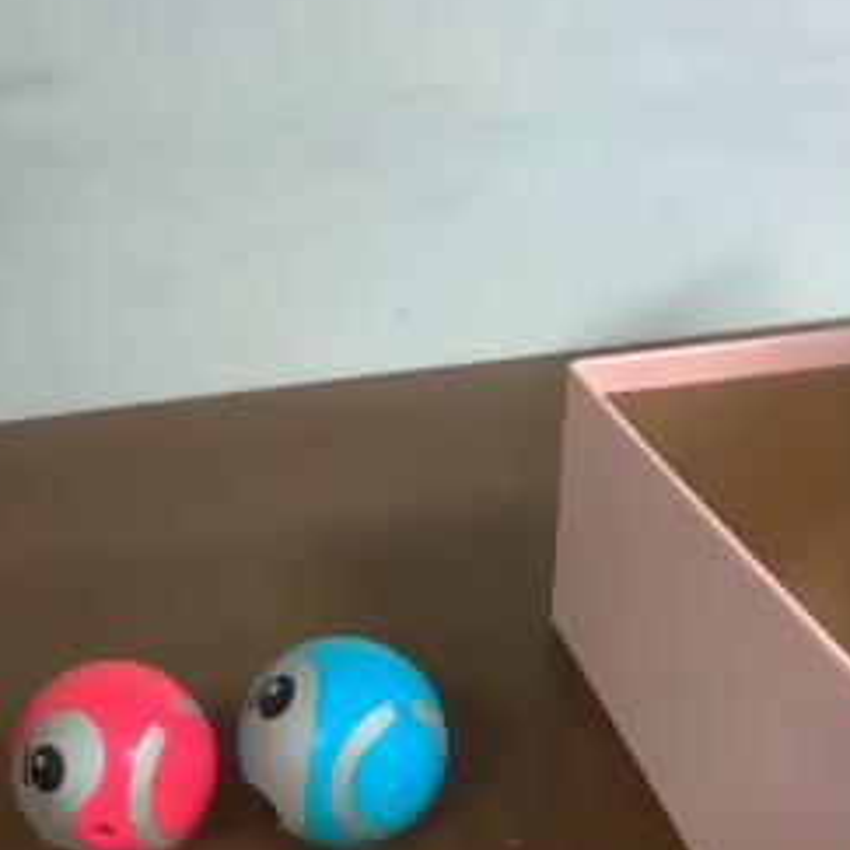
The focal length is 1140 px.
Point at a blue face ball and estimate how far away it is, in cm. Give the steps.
Position in the image: (341, 725)
Opposite edges: (281, 662), (413, 821)
Size in the image = sqrt((413 - 281)^2 + (821 - 662)^2) = 207 px
Actual size: about 5.6 cm
Distance from the camera = focal length * actual size / size in the image = 1140 * 5.6 / 207 = 30.8 cm
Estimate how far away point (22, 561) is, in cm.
49.1
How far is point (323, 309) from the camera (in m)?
0.610
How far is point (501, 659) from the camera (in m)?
0.406
